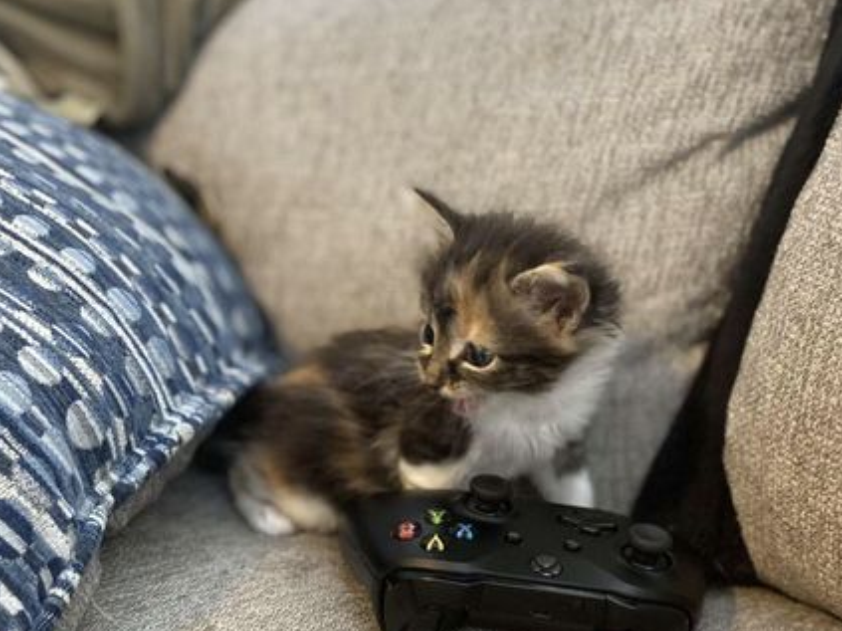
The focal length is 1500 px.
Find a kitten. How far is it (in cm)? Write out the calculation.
Position in the image: (440, 383)
Endpoints: (237, 498), (616, 283)
Span in pixels = sqrt((616 - 237)^2 + (498 - 283)^2) = 436 px
True span ≈ 20.4 cm
Depth = focal length * true span / span in pixels = 1500 * 20.4 / 436 = 70.2 cm
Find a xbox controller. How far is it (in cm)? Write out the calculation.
Position in the image: (526, 574)
Endpoints: (343, 538), (697, 610)
Span in pixels = sqrt((697 - 343)^2 + (610 - 538)^2) = 361 px
True span ≈ 14.5 cm
Depth = focal length * true span / span in pixels = 1500 * 14.5 / 361 = 60.2 cm
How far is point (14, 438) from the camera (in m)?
0.560
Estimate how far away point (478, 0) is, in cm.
77.0
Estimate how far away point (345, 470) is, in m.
0.723
